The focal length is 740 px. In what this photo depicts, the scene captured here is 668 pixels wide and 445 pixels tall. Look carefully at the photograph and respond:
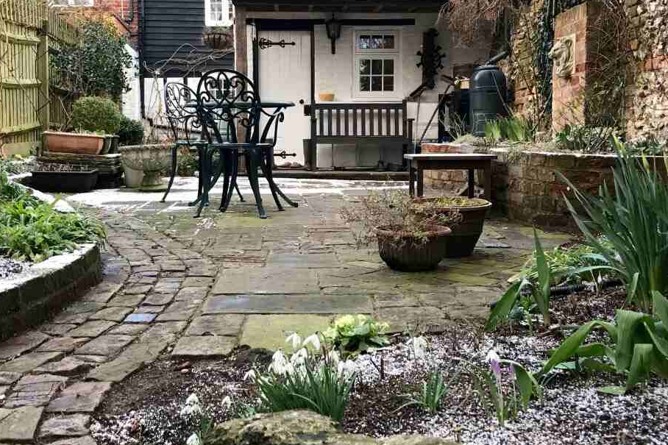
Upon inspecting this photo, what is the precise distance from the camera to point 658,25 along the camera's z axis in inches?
241

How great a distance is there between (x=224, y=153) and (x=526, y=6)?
5.21 m

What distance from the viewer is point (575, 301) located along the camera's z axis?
2.96 m

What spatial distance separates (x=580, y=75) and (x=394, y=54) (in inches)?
247

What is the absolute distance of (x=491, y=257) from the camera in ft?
15.0

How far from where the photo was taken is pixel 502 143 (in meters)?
7.35

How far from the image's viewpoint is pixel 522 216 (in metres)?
6.03

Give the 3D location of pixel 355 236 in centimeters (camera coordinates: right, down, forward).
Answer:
(16, 10, 533)

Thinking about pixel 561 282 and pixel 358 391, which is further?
pixel 561 282

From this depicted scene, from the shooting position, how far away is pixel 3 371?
2.65 meters

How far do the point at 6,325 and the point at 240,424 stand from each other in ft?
5.59

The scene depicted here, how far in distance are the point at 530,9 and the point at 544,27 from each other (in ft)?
2.80

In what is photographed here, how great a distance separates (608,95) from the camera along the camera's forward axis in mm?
6757

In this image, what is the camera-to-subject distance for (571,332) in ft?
8.49

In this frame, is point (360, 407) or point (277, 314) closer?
point (360, 407)

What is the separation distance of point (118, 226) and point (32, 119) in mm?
4403

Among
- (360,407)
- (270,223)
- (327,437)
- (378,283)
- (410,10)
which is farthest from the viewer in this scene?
(410,10)

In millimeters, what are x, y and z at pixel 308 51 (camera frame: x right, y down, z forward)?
(-434, -2940, 12817)

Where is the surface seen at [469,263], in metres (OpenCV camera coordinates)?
(0.81, 0.25, 4.38)

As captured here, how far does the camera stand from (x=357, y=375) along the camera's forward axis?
7.44 feet

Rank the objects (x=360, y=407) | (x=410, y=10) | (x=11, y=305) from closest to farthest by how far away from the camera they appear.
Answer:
(x=360, y=407), (x=11, y=305), (x=410, y=10)

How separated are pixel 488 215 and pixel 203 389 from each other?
177 inches
